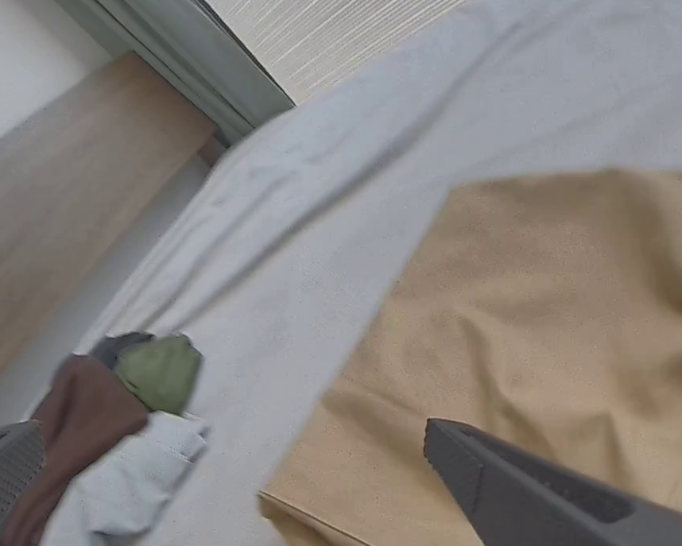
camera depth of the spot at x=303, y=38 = 1056 millimetres
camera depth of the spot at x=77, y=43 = 997 millimetres
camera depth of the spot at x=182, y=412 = 386 millimetres
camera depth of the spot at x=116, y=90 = 1004 millimetres
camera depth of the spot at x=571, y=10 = 448 millimetres
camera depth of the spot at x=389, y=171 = 473 millimetres
